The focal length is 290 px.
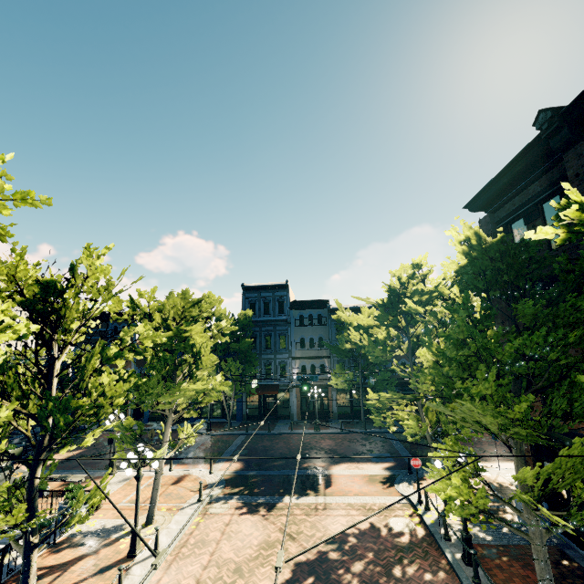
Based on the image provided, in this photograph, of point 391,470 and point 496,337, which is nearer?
point 496,337

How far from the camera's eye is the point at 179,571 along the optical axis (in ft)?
32.4

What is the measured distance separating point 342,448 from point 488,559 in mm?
12080

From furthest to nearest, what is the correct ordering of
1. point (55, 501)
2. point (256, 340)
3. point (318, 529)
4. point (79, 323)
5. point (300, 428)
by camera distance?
point (256, 340), point (300, 428), point (55, 501), point (318, 529), point (79, 323)

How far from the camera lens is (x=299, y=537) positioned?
1144cm

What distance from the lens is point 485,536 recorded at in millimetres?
10859

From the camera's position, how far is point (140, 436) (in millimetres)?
13375

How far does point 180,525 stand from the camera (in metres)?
12.3

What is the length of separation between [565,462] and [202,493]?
1435 cm

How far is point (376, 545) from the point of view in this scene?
1080 centimetres

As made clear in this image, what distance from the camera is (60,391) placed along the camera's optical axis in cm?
2583

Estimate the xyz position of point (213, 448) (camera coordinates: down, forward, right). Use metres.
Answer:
(11.91, 22.22, -6.01)

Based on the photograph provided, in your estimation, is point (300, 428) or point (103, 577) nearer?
point (103, 577)

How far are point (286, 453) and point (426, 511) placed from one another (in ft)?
33.6

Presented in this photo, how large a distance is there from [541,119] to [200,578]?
18669 millimetres

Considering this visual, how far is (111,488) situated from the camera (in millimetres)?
15867

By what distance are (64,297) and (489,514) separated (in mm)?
12125

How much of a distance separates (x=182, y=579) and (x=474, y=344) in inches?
458

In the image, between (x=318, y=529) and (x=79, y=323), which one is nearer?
(x=79, y=323)

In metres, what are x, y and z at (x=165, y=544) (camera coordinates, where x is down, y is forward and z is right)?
(9.57, 11.08, -4.79)

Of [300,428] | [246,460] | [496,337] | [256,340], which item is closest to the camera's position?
[496,337]

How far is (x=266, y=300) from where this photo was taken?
32375mm

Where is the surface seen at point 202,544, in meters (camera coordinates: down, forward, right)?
(9.70, 11.23, -3.46)
